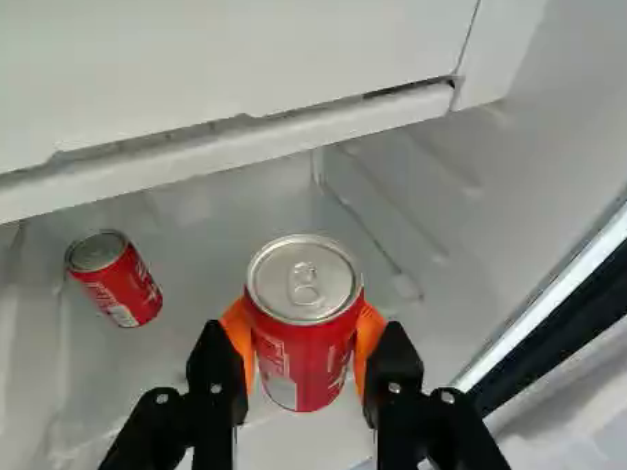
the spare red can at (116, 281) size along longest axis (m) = 0.10
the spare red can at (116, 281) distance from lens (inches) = 12
